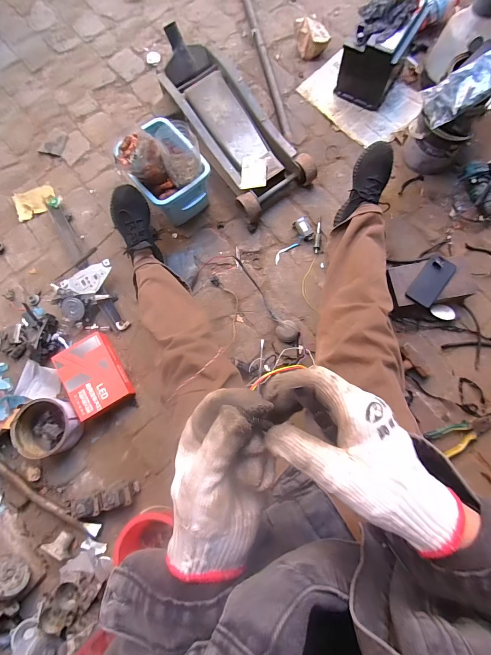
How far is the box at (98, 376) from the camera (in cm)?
92.2
